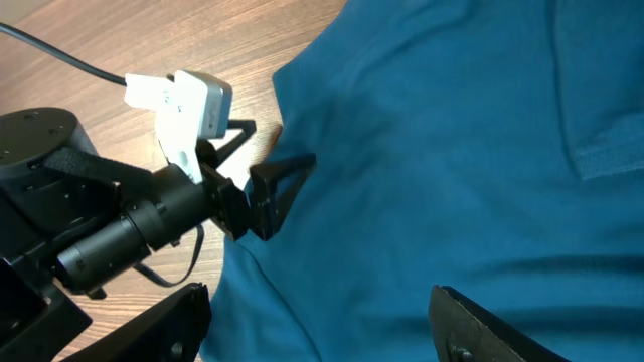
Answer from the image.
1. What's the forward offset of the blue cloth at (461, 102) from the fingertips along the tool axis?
231mm
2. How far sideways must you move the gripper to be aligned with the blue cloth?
129mm right
